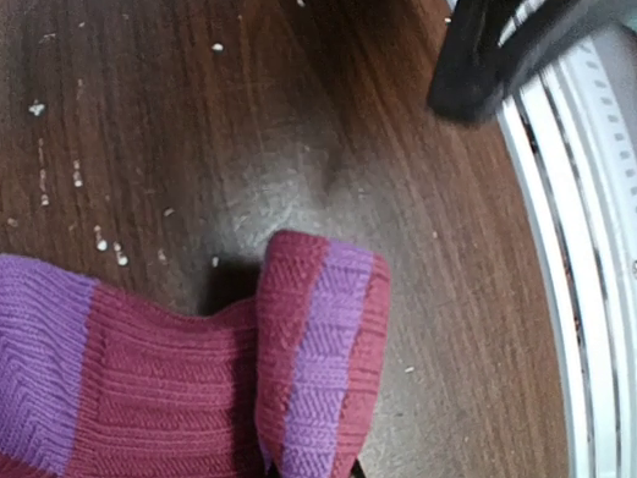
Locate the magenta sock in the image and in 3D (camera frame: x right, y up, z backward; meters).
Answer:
(153, 423), at (-0.036, -0.040, -0.078)

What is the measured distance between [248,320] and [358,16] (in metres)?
0.107

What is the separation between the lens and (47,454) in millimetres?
66

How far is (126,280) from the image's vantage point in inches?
3.45

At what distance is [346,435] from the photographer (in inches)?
2.95

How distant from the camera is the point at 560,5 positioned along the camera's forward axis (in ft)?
0.219

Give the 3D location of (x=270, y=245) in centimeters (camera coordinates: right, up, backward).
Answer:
(-1.0, -0.1, -8.2)

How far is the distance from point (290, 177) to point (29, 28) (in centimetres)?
8.6

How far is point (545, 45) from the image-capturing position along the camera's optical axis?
0.227ft

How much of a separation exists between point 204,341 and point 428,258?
7.1 cm

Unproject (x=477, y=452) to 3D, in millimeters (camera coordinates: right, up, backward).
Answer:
(55, -73, -122)

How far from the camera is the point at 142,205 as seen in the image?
0.092 m

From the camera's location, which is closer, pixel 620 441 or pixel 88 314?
pixel 88 314

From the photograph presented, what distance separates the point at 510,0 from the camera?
9.8cm

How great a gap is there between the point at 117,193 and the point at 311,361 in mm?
59

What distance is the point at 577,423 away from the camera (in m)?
0.148

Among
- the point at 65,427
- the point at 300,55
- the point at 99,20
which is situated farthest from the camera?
the point at 300,55

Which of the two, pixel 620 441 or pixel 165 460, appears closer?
pixel 165 460
